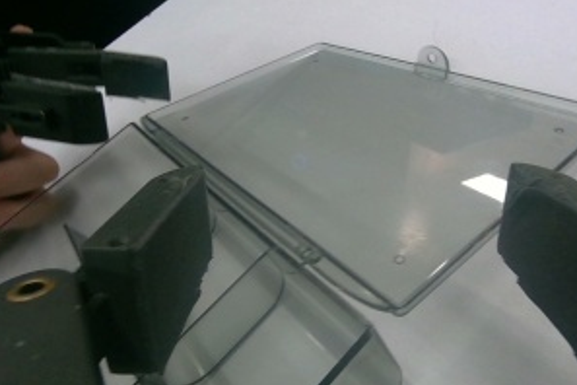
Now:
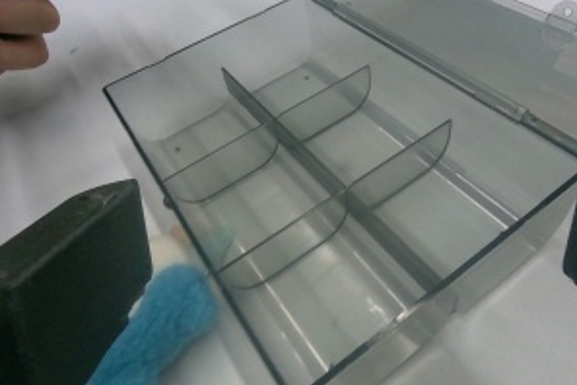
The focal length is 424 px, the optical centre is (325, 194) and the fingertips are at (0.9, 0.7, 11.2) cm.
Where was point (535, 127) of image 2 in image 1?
[312, 275]
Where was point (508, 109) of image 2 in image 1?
[292, 250]
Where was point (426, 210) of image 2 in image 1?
[266, 368]
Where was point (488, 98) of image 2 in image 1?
[274, 237]
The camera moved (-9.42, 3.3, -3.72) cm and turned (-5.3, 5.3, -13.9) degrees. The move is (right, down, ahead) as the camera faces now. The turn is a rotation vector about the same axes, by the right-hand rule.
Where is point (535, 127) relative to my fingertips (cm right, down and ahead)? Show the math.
Match in image 1: (312, 275)
Lens distortion: small
Corrected for the turn = (312, 275) rotated by (5.3, -5.3, 13.9) degrees = (259, 226)
Disparity in x = 259 − 535 = -276 px
Pixels from centre = 259 − 325 = -66 px
Depth = (focal length × move right − pixels from centre × move ahead) / disparity = (424 × (-9.42) − (-66) × (-3.72)) / (-276) = (-3994.08 − 245.52) / (-276) = -4239.6 / (-276) = 15.4 cm
Right of the camera = (x − centre x) × depth / focal length = (535 − 325) × 15.4 / 424 = 7.6 cm
Down from the camera = (y − centre y) × depth / focal length = (127 − 194) × 15.4 / 424 = -2.4 cm
From the fingertips = (right, down, depth) − fingertips = (7.6, -2.4, 15.4) − (0.9, 0.7, 11.2) = (6.7, -3.1, 4.2) cm
If I closed now, would that point be between the fingertips? no
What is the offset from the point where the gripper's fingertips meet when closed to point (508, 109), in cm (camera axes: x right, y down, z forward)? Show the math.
Match in image 1: (292, 250)
Lens distortion: small
Corrected for the turn = (292, 250) rotated by (5.3, -5.3, 13.9) degrees = (245, 197)
Disparity in x = 245 − 508 = -263 px
Pixels from centre = 245 − 325 = -80 px
Depth = (focal length × move right − pixels from centre × move ahead) / disparity = (424 × (-9.42) − (-80) × (-3.72)) / (-263) = (-3994.08 − 297.6) / (-263) = -4291.68 / (-263) = 16.3 cm
Right of the camera = (x − centre x) × depth / focal length = (508 − 325) × 16.3 / 424 = 7.0 cm
Down from the camera = (y − centre y) × depth / focal length = (109 − 194) × 16.3 / 424 = -3.3 cm
From the fingertips = (right, down, depth) − fingertips = (7.0, -3.3, 16.3) − (0.9, 0.7, 11.2) = (6.1, -4.0, 5.1) cm
If I closed now, would that point be between the fingertips? no
